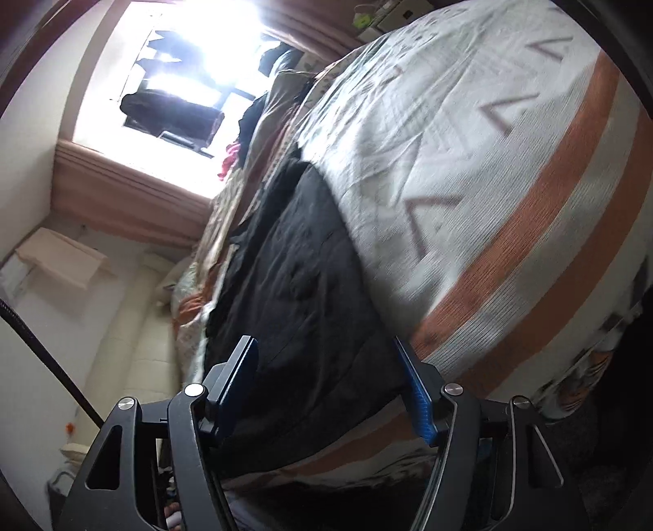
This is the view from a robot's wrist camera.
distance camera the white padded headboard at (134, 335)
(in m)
roughly 1.342 meters
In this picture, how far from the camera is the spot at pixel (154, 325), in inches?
roughly 58.7 inches
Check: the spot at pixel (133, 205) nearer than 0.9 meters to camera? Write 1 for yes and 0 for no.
0
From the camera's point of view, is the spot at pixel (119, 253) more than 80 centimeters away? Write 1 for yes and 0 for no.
1
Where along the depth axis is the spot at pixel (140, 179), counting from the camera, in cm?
roughly 149.4 centimeters
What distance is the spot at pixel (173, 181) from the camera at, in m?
roughly 1.689 meters
